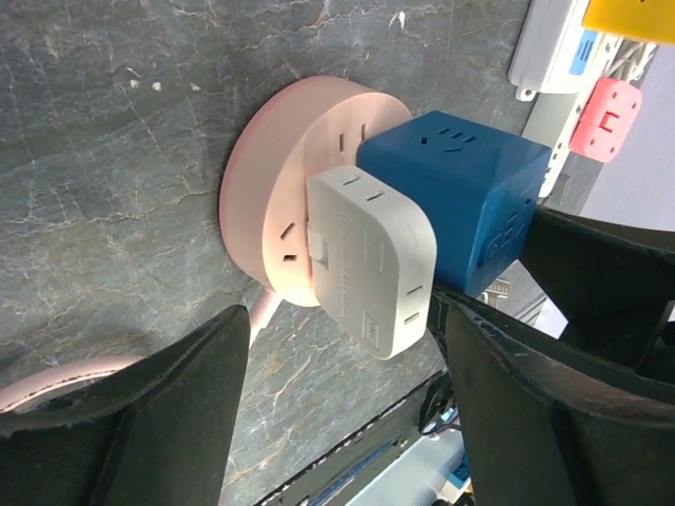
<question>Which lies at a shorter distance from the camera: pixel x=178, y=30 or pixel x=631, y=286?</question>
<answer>pixel x=178, y=30</answer>
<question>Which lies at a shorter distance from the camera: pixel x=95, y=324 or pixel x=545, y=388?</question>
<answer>pixel x=545, y=388</answer>
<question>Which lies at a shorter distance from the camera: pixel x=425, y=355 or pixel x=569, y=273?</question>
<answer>pixel x=569, y=273</answer>
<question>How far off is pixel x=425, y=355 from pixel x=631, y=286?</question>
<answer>28.2 centimetres</answer>
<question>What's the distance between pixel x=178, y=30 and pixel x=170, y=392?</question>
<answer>11.5 centimetres</answer>
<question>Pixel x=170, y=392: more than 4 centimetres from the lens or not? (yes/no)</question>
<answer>yes</answer>
